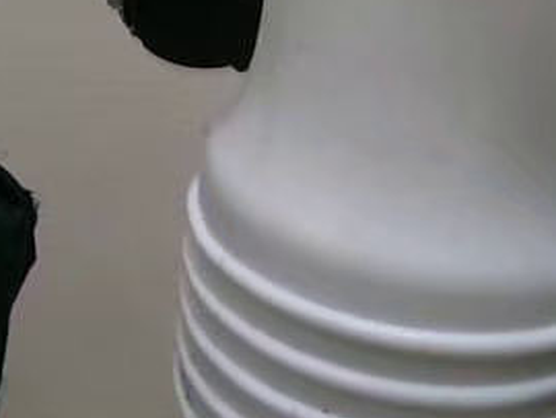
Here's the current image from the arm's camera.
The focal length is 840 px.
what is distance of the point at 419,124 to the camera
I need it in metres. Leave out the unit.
0.069
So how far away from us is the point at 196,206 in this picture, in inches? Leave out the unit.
3.3
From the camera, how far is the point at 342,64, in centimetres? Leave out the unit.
6.9
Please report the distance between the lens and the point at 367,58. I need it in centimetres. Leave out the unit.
6.8
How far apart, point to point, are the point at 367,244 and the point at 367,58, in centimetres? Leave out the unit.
1.5
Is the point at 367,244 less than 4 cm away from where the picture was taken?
No.
